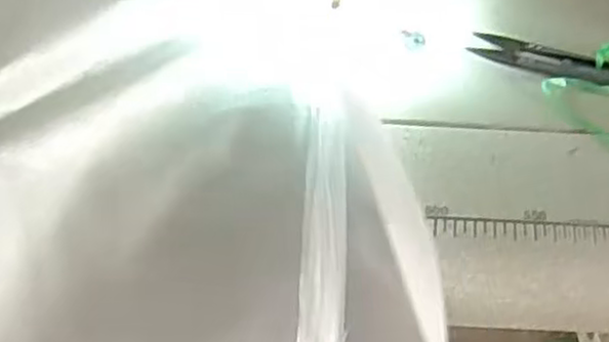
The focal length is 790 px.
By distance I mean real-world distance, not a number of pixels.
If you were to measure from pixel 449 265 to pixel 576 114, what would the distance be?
12.5cm

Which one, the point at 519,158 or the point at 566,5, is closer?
the point at 519,158

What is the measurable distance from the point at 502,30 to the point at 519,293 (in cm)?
18.4

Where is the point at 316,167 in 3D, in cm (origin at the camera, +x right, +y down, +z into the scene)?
(0.7, -0.1, 37.9)

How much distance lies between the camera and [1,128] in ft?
1.356

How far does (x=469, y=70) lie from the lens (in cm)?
45.2

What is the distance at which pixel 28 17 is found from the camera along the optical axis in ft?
1.545

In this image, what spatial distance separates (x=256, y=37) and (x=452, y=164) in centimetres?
13.6

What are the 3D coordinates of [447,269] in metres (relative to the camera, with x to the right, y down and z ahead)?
(0.068, 0.047, 0.370)

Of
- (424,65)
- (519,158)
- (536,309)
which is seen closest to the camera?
(536,309)

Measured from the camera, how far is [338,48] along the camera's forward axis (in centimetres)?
46.6

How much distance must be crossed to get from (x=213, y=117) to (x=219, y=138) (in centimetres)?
1.5

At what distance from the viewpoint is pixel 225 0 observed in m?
0.478

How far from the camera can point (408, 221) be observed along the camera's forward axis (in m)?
0.364

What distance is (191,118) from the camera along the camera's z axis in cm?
42.5

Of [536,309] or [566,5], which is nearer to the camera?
[536,309]

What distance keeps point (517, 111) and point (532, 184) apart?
53 mm

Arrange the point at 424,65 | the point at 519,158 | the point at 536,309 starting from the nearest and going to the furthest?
the point at 536,309 < the point at 519,158 < the point at 424,65

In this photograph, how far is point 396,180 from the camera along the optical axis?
0.384 metres

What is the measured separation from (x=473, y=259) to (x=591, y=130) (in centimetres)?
10.9

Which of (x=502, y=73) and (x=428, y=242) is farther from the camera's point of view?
(x=502, y=73)

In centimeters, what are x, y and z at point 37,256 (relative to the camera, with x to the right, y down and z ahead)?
(-11.4, 3.9, 37.7)

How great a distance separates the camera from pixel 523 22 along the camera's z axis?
1.573 ft
